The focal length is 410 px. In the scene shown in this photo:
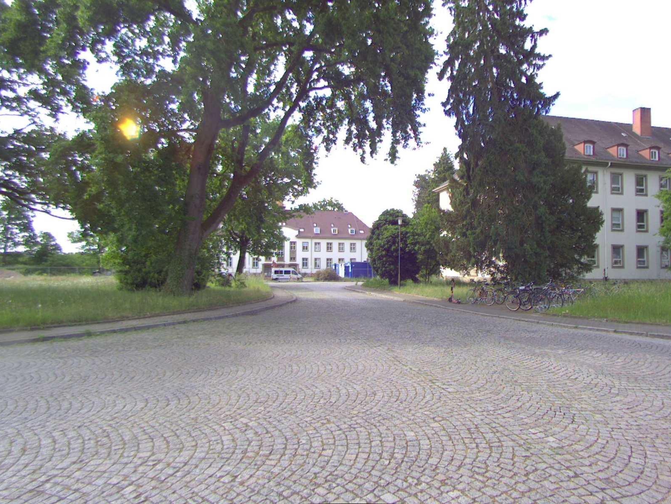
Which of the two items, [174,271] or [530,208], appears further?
[530,208]

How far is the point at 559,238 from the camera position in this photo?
25710 millimetres

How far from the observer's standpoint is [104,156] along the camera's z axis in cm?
1256

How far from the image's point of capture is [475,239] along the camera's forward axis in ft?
82.0

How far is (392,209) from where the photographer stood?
36.6 m

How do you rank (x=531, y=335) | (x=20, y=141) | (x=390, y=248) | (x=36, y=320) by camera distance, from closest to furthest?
(x=531, y=335) < (x=36, y=320) < (x=20, y=141) < (x=390, y=248)

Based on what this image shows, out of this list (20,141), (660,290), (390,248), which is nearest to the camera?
(660,290)

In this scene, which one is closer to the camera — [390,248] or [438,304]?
[438,304]

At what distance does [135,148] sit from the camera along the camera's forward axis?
12690 millimetres

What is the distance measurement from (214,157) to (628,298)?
2199 centimetres

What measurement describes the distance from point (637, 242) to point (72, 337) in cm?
4754

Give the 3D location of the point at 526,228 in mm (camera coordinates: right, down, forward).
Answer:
(11615, -1388, 24530)

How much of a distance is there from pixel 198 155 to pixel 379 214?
67.4 ft

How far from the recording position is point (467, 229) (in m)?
25.9

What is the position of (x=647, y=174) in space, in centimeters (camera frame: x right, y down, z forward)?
(3183, -761, 4061)

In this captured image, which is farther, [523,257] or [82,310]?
[523,257]

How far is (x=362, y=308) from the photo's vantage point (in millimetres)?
16233

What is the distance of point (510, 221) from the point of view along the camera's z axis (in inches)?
951

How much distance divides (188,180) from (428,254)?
77.6 ft

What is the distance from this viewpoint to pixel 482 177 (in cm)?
2745

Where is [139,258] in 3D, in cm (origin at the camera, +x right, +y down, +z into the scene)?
(-1184, 35, 2561)

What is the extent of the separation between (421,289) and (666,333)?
1691cm

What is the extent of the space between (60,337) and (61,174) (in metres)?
7.63
